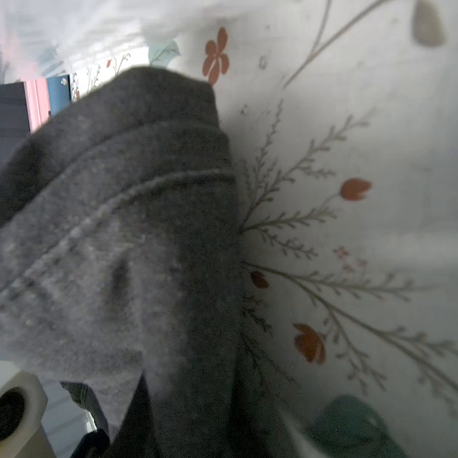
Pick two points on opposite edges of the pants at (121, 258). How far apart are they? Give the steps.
Physical size ≈ 8.0 cm
Edges: (33, 133), (228, 409)
Size in pixels = √((228 − 33)² + (409 − 133)²) = 338 px
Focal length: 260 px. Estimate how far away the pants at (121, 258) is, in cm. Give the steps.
Distance from the camera = focal length × physical size / size in pixels = 260 × 8.0 / 338 = 6.2 cm
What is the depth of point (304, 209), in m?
0.076
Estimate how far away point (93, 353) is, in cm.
7.3
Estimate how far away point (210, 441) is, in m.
0.062
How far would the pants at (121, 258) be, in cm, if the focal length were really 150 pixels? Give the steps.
Distance from the camera = focal length × physical size / size in pixels = 150 × 8.0 / 338 = 3.6 cm
